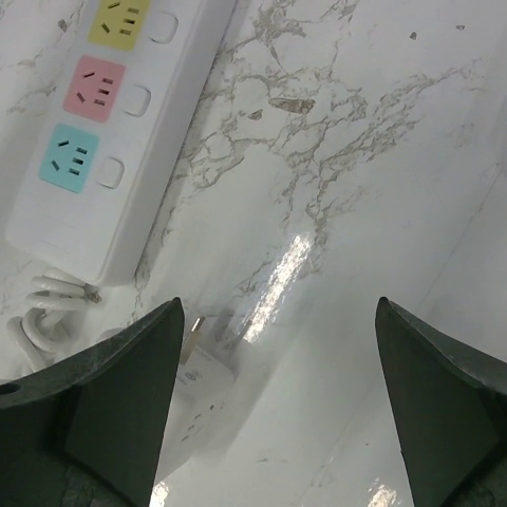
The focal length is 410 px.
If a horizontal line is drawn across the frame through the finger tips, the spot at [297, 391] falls below it.
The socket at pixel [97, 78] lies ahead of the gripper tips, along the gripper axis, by 6 inches.
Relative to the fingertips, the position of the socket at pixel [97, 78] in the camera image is higher.
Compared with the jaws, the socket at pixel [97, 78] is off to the left.
